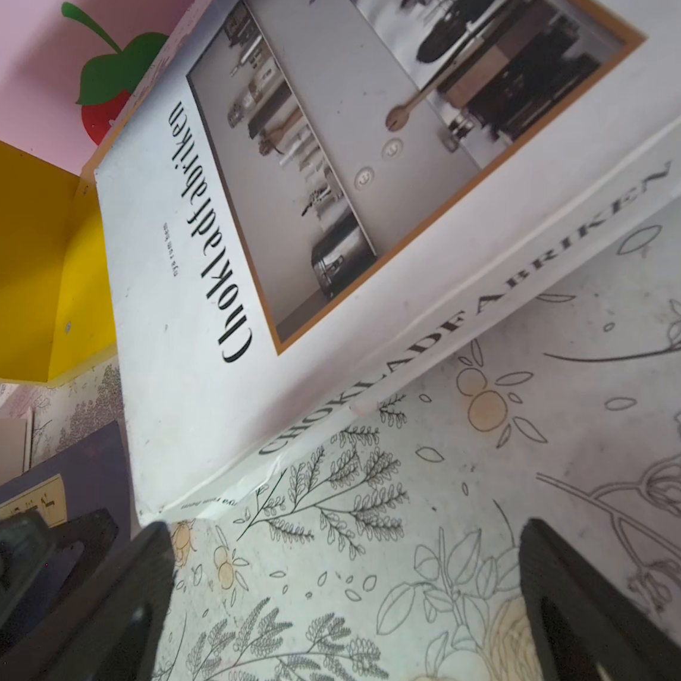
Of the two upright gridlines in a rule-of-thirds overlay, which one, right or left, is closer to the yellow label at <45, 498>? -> left
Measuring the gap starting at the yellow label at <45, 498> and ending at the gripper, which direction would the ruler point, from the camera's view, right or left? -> right
